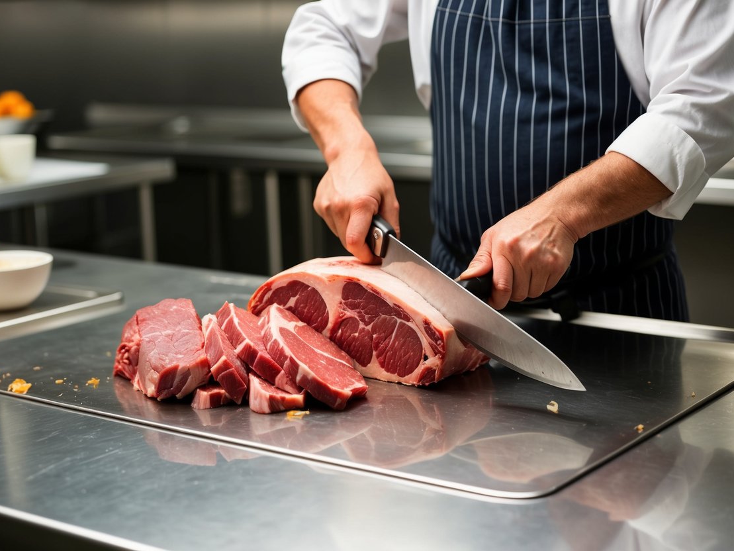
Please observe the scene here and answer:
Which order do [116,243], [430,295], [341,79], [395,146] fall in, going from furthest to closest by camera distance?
[116,243]
[395,146]
[341,79]
[430,295]

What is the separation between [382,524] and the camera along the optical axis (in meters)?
0.90

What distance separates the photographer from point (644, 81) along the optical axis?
1.51 metres

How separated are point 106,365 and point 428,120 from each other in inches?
98.2

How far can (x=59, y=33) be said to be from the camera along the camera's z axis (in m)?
4.19

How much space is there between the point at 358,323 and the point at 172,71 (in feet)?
10.7

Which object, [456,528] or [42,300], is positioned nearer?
[456,528]

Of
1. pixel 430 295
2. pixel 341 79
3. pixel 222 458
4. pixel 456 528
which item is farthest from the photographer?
pixel 341 79

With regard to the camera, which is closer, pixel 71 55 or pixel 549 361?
pixel 549 361

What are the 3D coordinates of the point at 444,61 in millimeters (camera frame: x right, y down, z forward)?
(137, -378, 1669)

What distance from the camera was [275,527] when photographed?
90cm

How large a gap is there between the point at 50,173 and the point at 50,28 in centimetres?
137

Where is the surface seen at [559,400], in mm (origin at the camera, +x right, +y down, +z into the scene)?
(251, 163, 1227)

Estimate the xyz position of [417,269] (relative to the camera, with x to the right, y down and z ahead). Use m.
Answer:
(0.07, -0.01, 1.35)

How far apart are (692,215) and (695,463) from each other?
1.81 m

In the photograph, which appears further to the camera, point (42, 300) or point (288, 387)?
point (42, 300)

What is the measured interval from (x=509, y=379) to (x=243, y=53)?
3085mm

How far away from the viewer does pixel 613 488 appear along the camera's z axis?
972mm

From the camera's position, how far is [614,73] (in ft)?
4.97

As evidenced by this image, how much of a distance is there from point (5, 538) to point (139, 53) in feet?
12.1

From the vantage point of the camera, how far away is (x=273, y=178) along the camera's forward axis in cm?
329

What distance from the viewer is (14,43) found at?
4.02m

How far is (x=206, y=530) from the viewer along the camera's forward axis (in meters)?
0.90
